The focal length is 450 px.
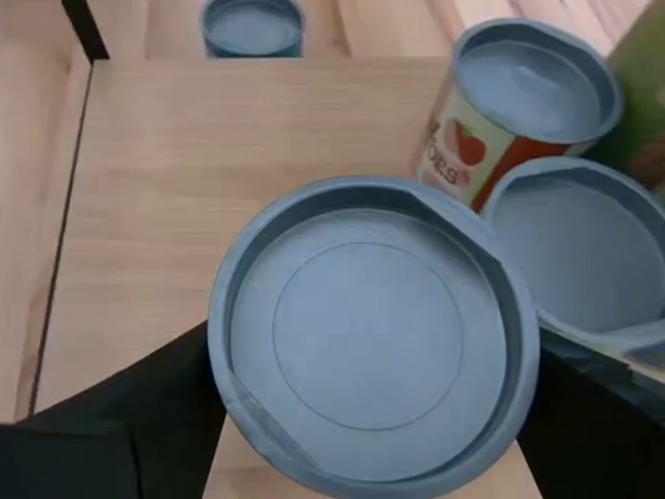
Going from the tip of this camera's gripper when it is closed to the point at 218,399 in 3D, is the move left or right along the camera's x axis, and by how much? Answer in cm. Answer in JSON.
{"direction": "left", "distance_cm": 3.2}

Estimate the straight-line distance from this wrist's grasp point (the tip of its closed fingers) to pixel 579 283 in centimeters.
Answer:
7.3

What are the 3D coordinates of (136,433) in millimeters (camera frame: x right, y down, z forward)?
(-27, 25, 60)

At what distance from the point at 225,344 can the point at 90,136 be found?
17.5 cm

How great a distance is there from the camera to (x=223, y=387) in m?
0.078

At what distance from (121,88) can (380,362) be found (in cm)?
21.1

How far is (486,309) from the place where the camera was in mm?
91

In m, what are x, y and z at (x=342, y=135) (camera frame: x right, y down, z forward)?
(0.005, -0.057, 0.224)

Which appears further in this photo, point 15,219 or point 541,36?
point 15,219

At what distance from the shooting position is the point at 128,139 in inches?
8.35

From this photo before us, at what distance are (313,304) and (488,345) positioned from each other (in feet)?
0.117

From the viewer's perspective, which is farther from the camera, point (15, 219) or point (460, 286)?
point (15, 219)

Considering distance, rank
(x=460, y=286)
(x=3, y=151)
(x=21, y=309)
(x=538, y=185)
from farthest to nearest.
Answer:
(x=3, y=151)
(x=21, y=309)
(x=538, y=185)
(x=460, y=286)

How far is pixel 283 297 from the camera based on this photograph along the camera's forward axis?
0.092 meters

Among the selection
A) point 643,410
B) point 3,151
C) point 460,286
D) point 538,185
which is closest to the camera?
point 643,410

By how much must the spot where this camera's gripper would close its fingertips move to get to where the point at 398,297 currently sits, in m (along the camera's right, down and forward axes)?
(0.005, -0.009, -0.017)

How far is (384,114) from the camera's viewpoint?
232mm

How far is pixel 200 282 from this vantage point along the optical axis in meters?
0.181

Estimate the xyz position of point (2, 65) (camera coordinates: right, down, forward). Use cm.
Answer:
(-20.6, -11.5, 27.3)

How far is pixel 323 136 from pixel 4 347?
0.577ft

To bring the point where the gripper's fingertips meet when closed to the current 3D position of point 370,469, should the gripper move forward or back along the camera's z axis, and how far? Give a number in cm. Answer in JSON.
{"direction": "back", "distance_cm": 3.0}

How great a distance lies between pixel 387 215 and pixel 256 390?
4.5 cm

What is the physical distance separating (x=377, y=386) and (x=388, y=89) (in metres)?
0.193

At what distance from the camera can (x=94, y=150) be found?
0.680ft

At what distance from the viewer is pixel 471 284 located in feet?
0.305

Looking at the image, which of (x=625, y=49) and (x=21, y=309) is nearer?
(x=625, y=49)

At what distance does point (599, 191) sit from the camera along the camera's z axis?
0.150 meters
